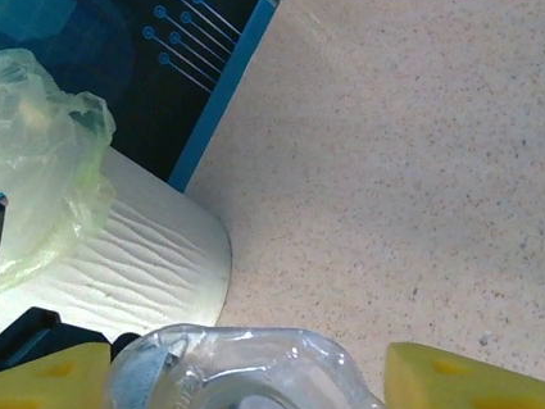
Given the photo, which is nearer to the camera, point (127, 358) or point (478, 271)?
point (127, 358)

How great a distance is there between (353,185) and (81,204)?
9.94 inches

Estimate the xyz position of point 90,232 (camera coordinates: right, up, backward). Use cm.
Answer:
(-14.2, -2.2, -38.4)

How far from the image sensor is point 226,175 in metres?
0.649

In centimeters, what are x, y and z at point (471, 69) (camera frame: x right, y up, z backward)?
(17.8, 12.1, -45.6)

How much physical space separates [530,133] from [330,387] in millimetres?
365

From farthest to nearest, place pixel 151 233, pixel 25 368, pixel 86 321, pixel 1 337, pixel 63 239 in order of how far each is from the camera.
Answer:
pixel 151 233, pixel 86 321, pixel 63 239, pixel 1 337, pixel 25 368

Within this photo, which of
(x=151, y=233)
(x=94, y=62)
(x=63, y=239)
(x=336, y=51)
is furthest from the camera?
(x=94, y=62)

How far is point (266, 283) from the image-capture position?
1.693 feet

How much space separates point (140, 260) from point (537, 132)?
0.350 metres

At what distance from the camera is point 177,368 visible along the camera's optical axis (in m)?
0.093

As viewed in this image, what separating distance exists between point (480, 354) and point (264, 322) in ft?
0.677

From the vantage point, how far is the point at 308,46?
2.124 feet

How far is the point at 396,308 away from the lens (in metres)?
0.407

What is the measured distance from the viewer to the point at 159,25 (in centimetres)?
72.1

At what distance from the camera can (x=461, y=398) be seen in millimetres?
71

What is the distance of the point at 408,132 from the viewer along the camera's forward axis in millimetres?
475

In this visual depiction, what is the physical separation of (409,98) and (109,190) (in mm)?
295

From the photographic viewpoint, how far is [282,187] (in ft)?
1.848

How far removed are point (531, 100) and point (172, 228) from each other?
0.339 meters

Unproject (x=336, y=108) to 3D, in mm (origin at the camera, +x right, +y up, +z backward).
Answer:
(71, 107, -559)

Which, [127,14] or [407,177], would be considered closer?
[407,177]

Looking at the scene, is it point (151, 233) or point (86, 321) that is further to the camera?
point (151, 233)
